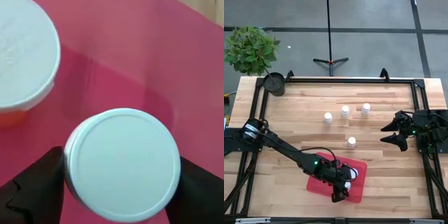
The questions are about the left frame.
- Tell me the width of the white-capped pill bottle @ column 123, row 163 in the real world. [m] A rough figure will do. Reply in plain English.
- About 0.04 meters across.
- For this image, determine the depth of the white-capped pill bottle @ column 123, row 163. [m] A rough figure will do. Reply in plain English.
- Estimated at 0.08 meters.
